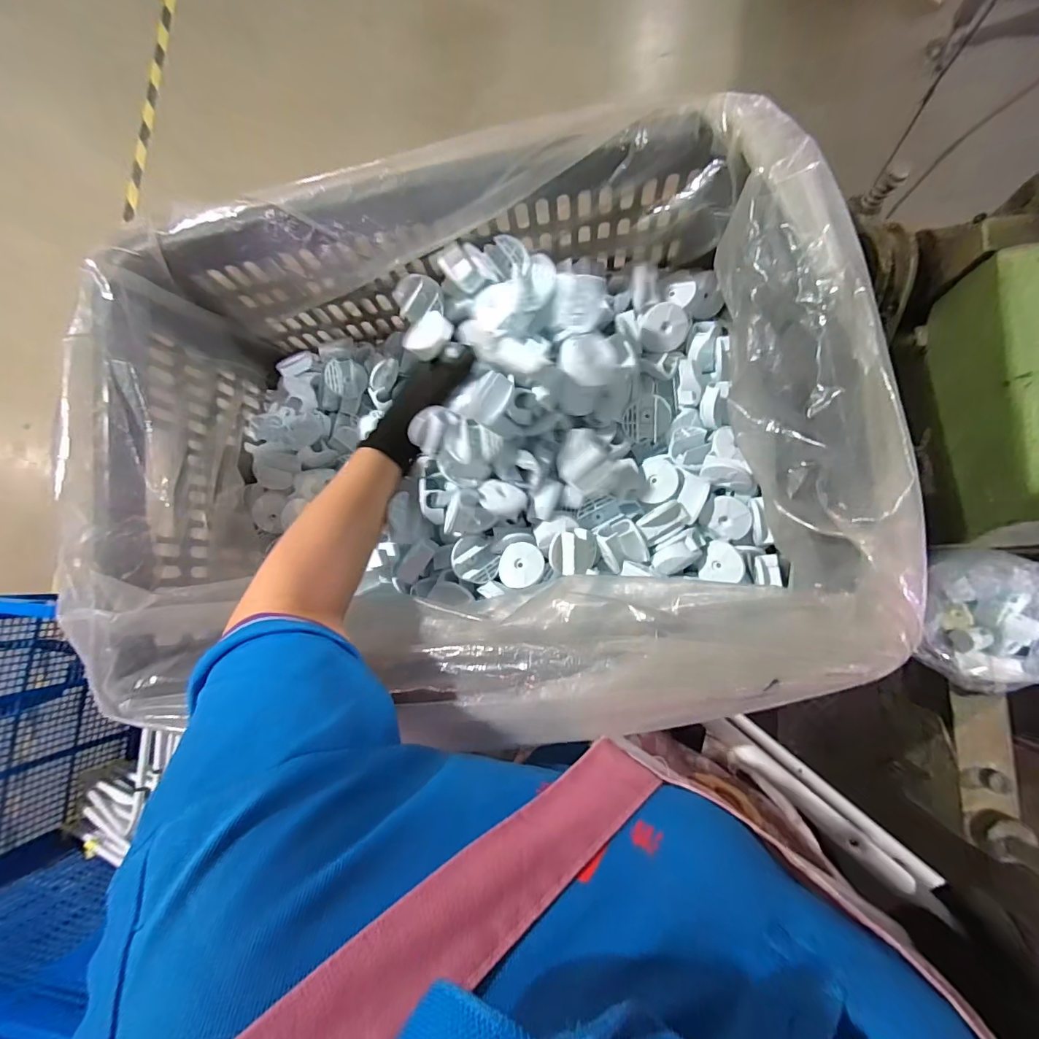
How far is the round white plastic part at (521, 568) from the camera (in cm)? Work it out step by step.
Endpoints: (521, 541), (521, 589)
Physical size: about 4.7 cm
Apparent size = 589 - 541 = 48 px
Focal length: about 470 px
Distance = focal length * physical size / apparent size = 470 * 4.7 / 48 = 46.0 cm
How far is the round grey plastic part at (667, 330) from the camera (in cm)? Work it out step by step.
Endpoints: (663, 301), (663, 353)
Physical size: about 5.3 cm
Apparent size = 353 - 301 = 52 px
Distance = focal length * physical size / apparent size = 470 * 5.3 / 52 = 47.9 cm
